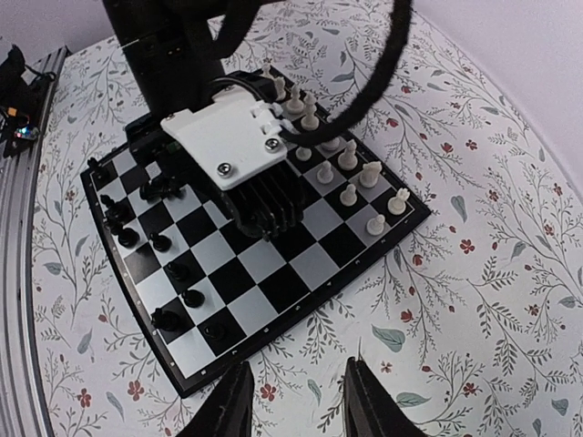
Is the surface at x=210, y=113 more remote from the camera than the surface at x=496, y=391?
Options: Yes | No

No

How much distance separates the camera from the surface at x=97, y=81?
Options: 42 cm | 19 cm

42 cm

Tell me the distance from the viewpoint to the surface at x=365, y=46.
Options: 20 cm | 43 cm

43 cm

Measured from the camera, is the surface at x=366, y=56 farther than the surface at x=224, y=270?
Options: Yes | No

Yes

